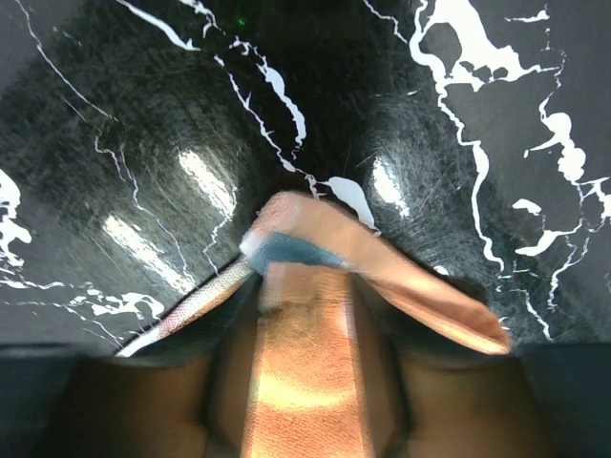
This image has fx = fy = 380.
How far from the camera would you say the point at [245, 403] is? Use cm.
Its depth is about 10.6 centimeters.
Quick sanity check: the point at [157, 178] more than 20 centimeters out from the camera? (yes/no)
no
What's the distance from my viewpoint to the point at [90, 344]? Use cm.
Depth: 17.5 centimeters.
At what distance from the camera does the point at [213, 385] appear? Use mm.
Approximately 71 millimeters.
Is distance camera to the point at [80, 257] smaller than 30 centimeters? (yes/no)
yes
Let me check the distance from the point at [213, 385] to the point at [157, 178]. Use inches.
My estimate is 3.2 inches.
